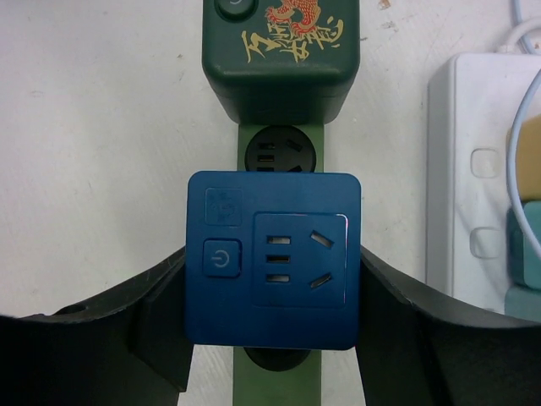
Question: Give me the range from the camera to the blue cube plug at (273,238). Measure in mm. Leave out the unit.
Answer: 111

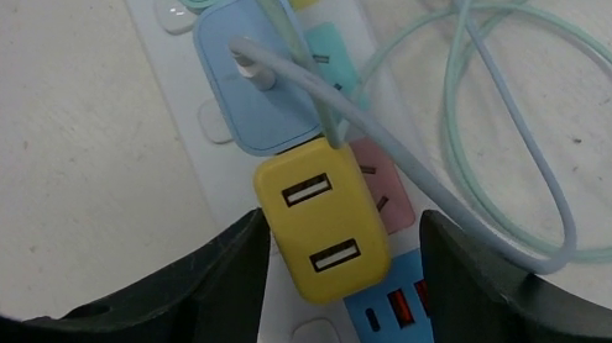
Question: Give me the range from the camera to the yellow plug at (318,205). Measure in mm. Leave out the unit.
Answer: 124

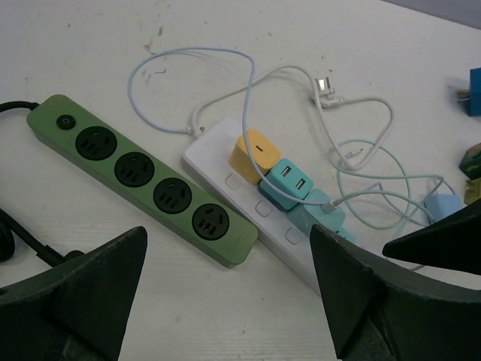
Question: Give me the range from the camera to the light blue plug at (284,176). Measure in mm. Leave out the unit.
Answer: 273

